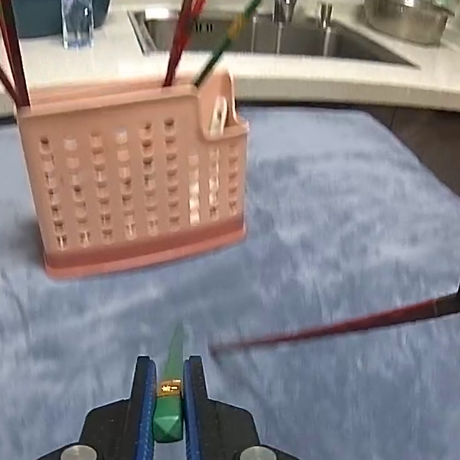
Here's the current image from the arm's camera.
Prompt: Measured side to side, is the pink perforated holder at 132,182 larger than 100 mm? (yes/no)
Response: Yes

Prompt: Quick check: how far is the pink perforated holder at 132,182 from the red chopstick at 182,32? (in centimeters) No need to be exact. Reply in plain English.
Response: A string stretched from the pink perforated holder at 132,182 to the red chopstick at 182,32 would measure 14 cm.

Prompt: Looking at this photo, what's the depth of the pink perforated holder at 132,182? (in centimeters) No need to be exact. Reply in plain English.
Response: The distance from the camera to the pink perforated holder at 132,182 is 35 cm.

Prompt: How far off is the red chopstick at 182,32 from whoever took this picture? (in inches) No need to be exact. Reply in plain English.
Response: The z-distance from the camera to the red chopstick at 182,32 is 14 in.

